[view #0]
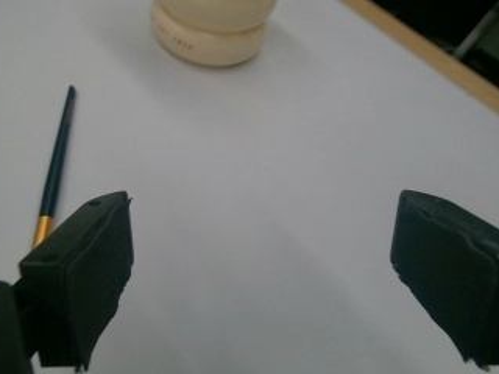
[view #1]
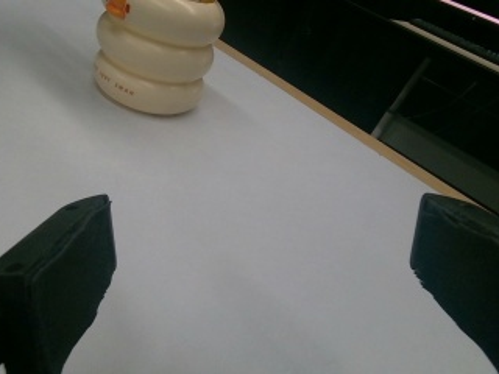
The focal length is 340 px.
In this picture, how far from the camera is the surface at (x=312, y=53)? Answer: Estimated at 161.8 centimeters.
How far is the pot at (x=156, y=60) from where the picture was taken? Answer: The depth is 26.4 centimeters.
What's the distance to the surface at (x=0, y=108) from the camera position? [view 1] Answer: Its depth is about 23.4 centimeters.
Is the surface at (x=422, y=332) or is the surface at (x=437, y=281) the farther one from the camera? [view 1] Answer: The surface at (x=422, y=332) is farther.
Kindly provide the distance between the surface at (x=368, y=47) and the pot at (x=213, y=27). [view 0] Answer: My estimate is 20.3 centimeters.
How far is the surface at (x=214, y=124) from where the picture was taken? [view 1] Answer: The surface at (x=214, y=124) sits about 33.1 centimeters away.
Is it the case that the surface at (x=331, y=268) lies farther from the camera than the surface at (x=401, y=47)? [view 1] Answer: no
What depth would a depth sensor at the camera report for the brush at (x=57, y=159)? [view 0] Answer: The camera is 20.0 centimeters from the brush at (x=57, y=159).
